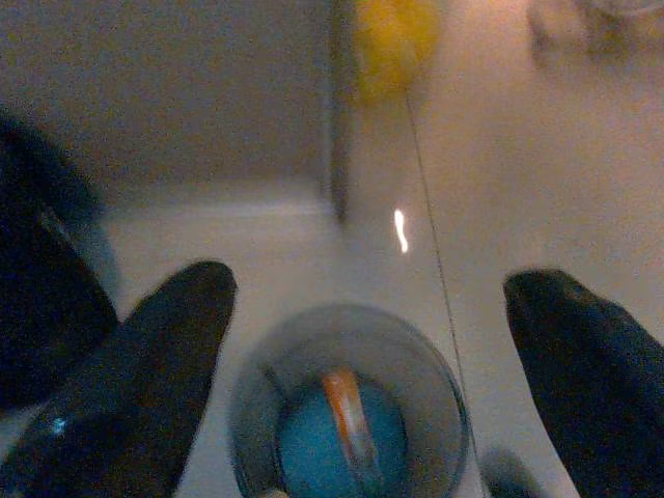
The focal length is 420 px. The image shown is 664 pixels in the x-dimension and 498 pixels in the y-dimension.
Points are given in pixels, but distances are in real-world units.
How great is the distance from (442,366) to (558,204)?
583 millimetres

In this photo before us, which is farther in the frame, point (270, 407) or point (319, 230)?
point (319, 230)

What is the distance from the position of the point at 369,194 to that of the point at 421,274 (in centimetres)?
20.0

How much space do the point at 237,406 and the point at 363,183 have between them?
0.547 meters

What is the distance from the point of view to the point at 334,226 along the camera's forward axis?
0.840 m

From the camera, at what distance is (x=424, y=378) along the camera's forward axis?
1.674 feet

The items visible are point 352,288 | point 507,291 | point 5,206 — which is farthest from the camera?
point 352,288

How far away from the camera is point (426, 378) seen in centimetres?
50.7

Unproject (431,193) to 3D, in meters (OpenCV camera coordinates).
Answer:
(0.198, -0.113, 0.878)

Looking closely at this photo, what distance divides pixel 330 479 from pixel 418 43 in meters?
0.812

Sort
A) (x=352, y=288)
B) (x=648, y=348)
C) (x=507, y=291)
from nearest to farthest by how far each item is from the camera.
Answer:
(x=648, y=348) → (x=507, y=291) → (x=352, y=288)

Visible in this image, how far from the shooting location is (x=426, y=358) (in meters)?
0.476

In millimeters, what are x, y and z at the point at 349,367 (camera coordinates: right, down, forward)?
(20, 179, 632)

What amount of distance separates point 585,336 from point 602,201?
37.68 inches

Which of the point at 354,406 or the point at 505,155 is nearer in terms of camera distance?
the point at 354,406

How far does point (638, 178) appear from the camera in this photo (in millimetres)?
898

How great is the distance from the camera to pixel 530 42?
1.110m

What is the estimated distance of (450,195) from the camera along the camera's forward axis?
876mm

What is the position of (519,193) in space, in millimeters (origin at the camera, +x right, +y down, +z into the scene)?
(383, -114, 880)

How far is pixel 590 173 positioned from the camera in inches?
35.57

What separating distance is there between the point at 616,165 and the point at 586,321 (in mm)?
1034

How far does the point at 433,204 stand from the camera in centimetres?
86.6

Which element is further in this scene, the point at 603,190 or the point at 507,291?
the point at 603,190
